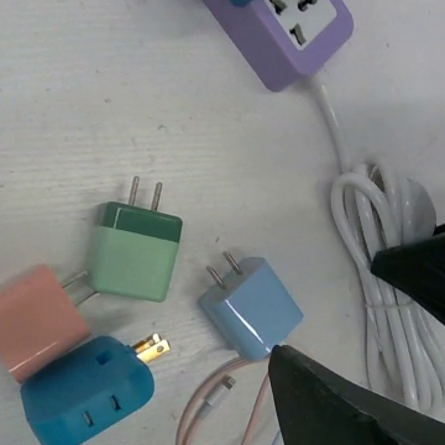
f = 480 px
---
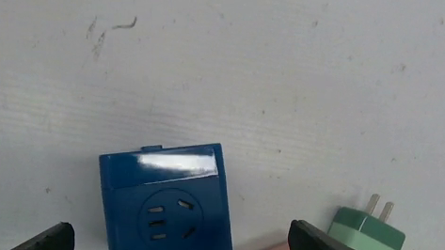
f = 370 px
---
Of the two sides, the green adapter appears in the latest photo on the right.
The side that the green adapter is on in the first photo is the left.
